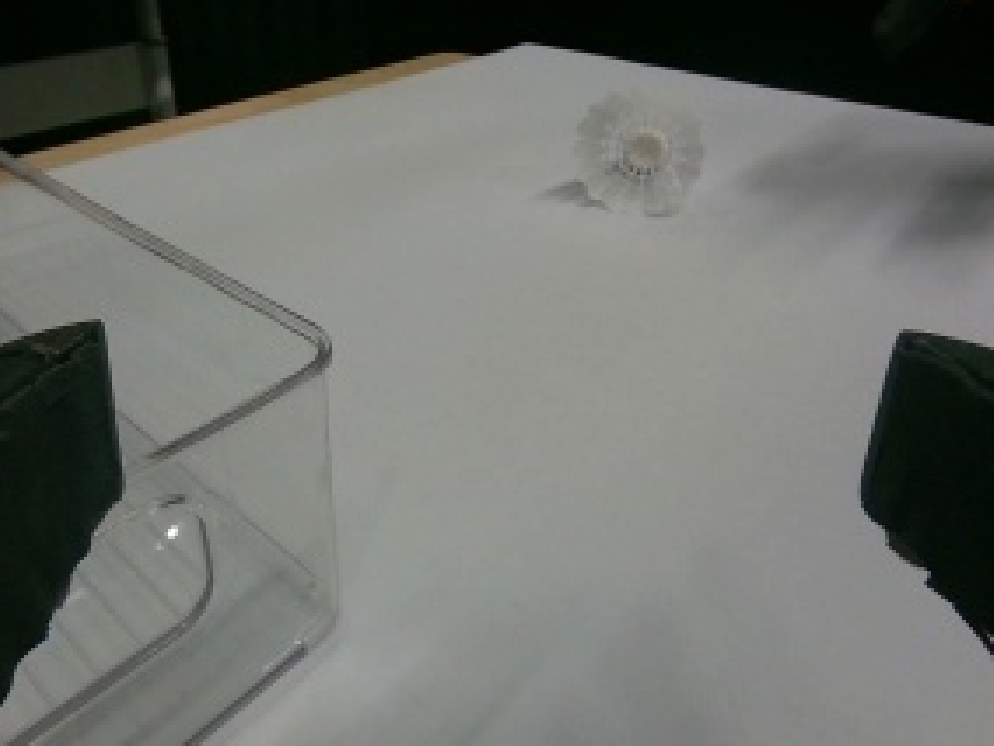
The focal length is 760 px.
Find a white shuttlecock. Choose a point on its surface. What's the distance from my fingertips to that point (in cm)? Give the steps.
Where the fingertips would meet: at (485, 376), depth ≈ 11.4 cm
White shuttlecock: at (638, 148), depth ≈ 39.4 cm
Ahead = object depth − fingertip depth = 39.4 − 11.4 = 28.0 cm
Right of the fingertips ≈ 10.4 cm
Down from the fingertips ≈ -10.0 cm
Straight-line distance = √(ahead² + right² + down²) = √(28.0² + 10.4² + (-10.0)²) = 31.5 cm
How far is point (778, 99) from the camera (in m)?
0.572
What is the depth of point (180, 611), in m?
0.136
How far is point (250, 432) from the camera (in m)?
0.126
